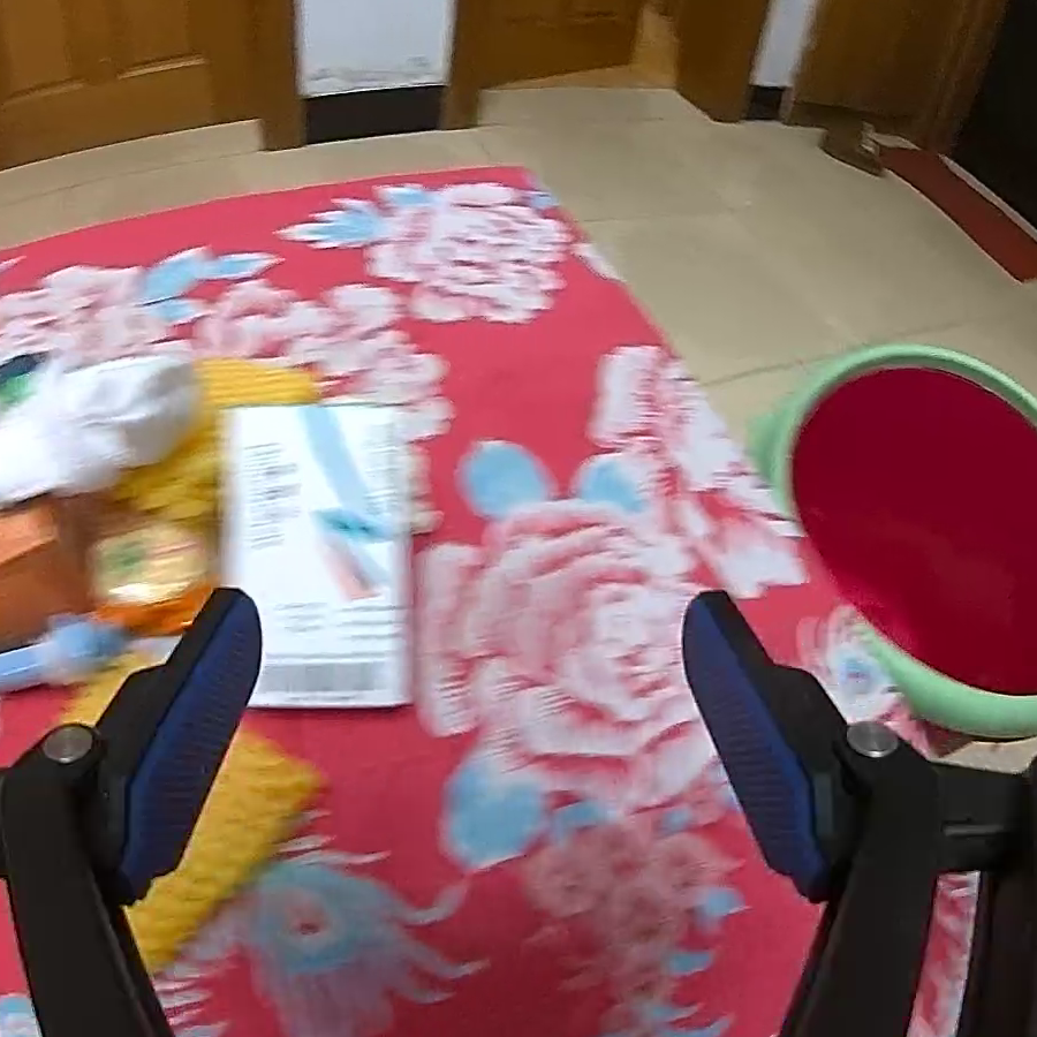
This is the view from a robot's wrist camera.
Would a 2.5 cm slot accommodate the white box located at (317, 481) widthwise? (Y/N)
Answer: N
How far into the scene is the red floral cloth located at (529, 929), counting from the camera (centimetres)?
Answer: 16.2 cm
